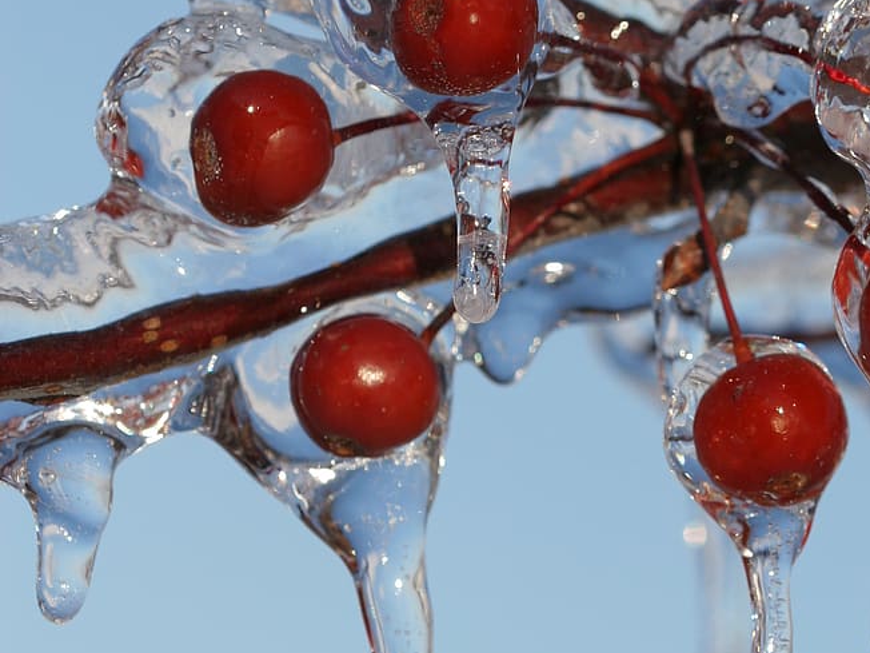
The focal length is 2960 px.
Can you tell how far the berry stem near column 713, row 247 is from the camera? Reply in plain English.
19.8 cm, roughly.
